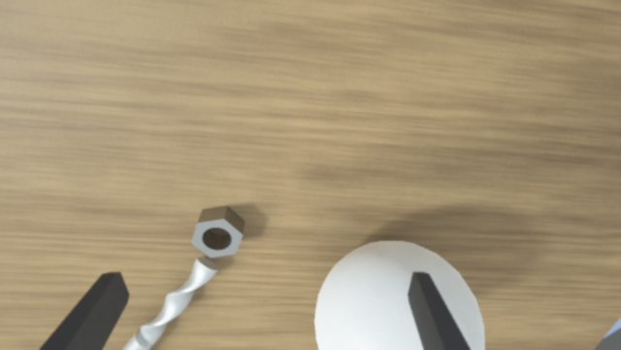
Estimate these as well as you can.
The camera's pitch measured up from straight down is 29 degrees.
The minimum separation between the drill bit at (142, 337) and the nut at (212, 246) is 0.8 cm.
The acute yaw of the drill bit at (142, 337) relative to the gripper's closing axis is 52 degrees.
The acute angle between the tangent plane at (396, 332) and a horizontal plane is 50 degrees.
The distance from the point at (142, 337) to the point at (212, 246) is 7.4 cm.
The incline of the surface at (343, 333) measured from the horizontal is 64 degrees.
